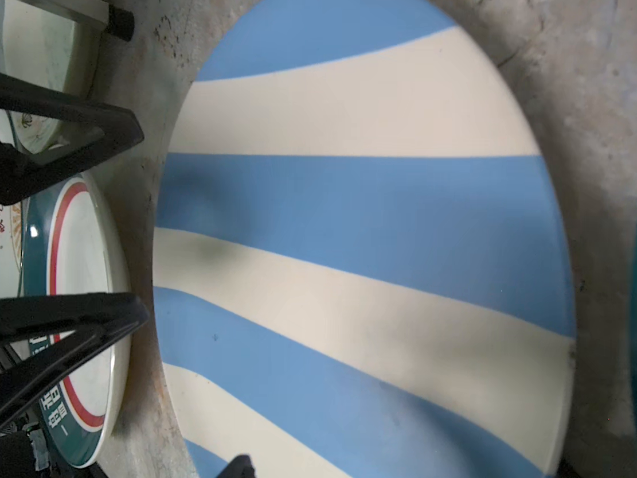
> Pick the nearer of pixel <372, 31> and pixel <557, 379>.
Of pixel <372, 31> and pixel <557, 379>, the shallower in depth is pixel <557, 379>.
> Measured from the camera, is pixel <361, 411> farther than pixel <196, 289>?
No
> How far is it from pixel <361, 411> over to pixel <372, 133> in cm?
Measured point to point, pixel <361, 411> and pixel <372, 133> are 8.4cm apart.
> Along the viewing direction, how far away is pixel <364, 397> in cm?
From the lens, pixel <364, 397> is about 12.5cm away.
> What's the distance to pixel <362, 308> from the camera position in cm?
From where the picture was taken, pixel <362, 308> is about 12.6cm away.
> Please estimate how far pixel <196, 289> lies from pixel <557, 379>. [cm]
Between pixel <196, 289> and pixel <557, 379>, the distance is 16.5cm.
